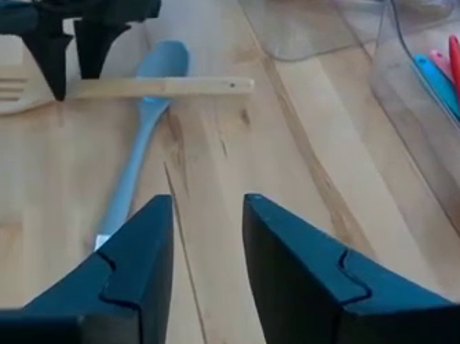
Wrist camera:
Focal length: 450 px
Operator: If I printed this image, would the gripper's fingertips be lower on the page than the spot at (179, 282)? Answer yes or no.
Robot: No.
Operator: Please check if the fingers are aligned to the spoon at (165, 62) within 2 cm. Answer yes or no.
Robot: No.
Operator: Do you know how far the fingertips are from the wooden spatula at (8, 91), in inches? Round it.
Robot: The gap is 16 in.
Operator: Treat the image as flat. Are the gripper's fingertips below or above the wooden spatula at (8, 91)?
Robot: The gripper's fingertips appear below the wooden spatula at (8, 91) in the image.
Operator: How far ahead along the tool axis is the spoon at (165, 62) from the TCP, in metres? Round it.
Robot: About 0.35 m along the axis.
